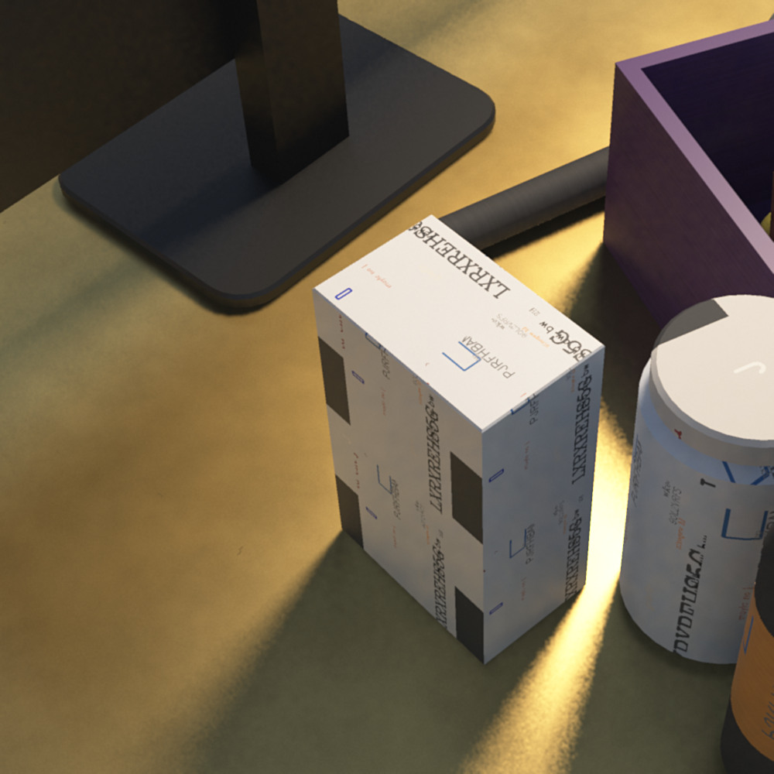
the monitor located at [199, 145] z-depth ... 36.1 inches
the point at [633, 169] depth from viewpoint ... 31.1 inches
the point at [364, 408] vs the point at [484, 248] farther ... the point at [484, 248]
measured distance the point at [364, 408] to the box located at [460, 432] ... 2.8 inches
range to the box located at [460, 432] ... 23.0 inches
